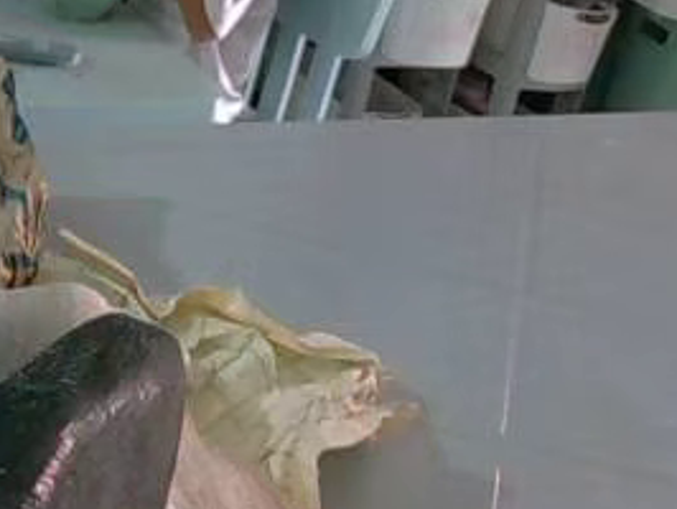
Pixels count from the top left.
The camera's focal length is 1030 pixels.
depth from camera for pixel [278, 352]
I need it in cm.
27.7
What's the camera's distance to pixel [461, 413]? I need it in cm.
32.2
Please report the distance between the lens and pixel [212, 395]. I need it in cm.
25.7
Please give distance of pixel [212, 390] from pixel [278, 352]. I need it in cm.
2.6
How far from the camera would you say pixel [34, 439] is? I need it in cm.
7.4
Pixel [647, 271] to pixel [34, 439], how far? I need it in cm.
42.3
